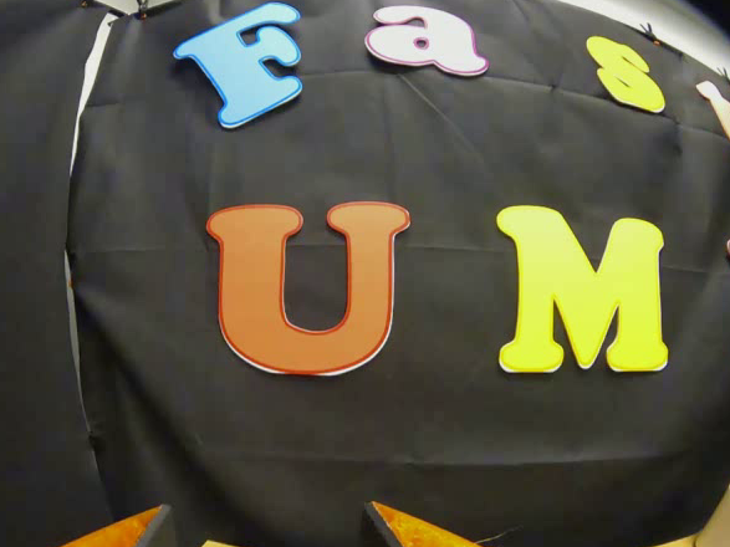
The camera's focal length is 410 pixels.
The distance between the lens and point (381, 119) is fifty-four centimetres.
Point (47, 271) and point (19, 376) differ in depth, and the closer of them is point (19, 376).
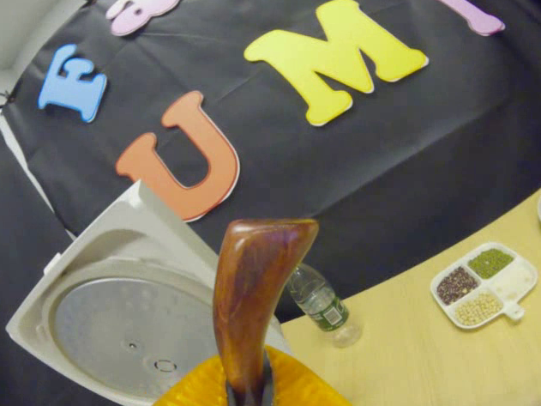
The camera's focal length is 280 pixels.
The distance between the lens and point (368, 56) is fifty-three centimetres.
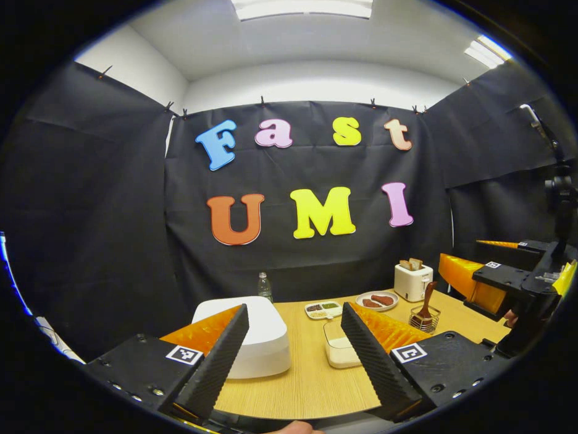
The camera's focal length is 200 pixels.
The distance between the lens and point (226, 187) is one hundred centimetres.
